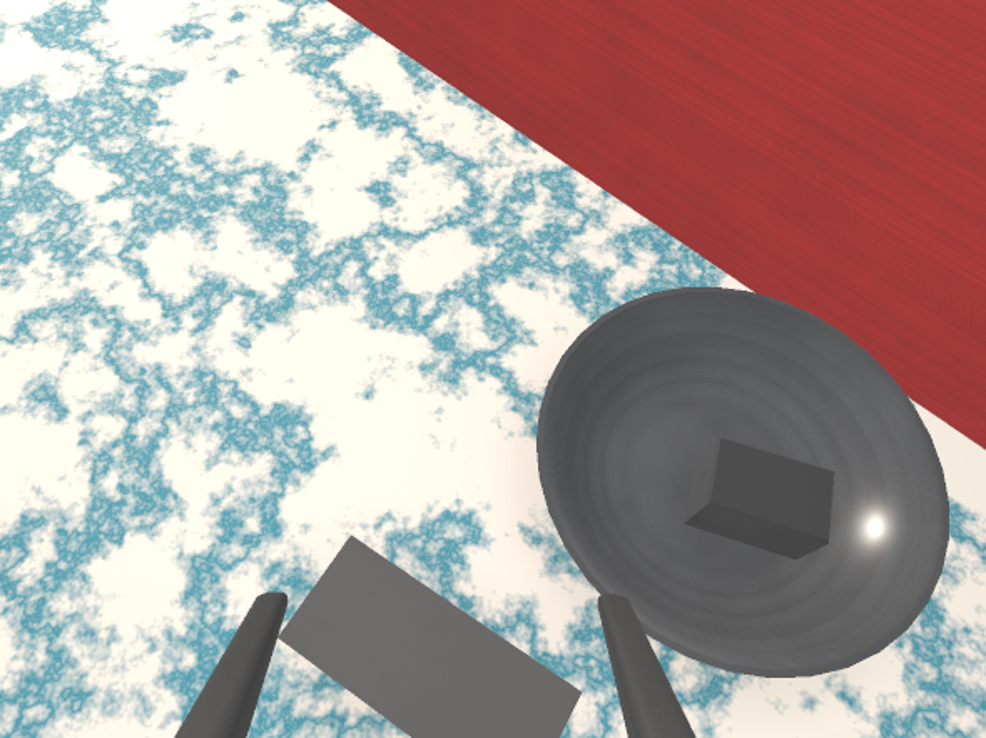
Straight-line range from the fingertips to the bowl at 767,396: 25.8 cm.
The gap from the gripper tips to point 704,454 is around 20.7 cm.
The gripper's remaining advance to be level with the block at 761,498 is 13.3 cm.
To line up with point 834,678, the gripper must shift right.
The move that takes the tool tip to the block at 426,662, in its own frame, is 0.7 cm left, 7.6 cm down and 5.9 cm forward.
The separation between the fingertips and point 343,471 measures 19.0 cm.
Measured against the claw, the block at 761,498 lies right.
